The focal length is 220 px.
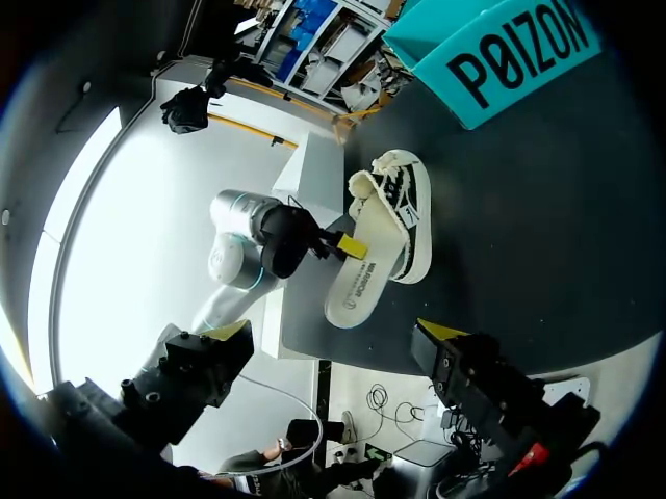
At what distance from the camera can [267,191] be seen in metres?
1.829

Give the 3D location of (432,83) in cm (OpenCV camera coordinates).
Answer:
(13.8, -23.1, 22.2)

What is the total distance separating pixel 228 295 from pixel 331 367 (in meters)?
1.580

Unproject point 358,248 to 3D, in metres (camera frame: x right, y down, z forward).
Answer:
(0.033, 0.002, 0.298)

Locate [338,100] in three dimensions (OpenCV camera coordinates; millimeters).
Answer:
(56, -1822, 2280)

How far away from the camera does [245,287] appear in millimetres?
427

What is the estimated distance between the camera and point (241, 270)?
40.1 cm

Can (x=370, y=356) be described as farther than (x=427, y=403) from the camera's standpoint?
No

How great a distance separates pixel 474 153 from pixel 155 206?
1.932 metres

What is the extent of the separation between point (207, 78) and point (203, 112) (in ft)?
2.201

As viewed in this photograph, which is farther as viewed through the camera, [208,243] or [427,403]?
[208,243]

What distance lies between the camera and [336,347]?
468 millimetres

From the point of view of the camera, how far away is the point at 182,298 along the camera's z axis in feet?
4.141

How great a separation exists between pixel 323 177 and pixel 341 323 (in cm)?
45.3

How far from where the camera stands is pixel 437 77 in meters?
0.210

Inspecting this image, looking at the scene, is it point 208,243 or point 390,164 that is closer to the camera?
point 390,164

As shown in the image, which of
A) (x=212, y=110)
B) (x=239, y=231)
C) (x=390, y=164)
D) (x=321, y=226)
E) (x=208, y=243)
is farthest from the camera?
(x=212, y=110)

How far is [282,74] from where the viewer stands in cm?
175.0

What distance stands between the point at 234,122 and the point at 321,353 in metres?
1.561

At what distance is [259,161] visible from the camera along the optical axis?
1.843 metres

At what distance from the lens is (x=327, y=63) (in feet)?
5.160

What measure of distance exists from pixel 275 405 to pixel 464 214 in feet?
6.074

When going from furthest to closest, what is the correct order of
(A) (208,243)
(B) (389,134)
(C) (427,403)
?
(A) (208,243)
(C) (427,403)
(B) (389,134)
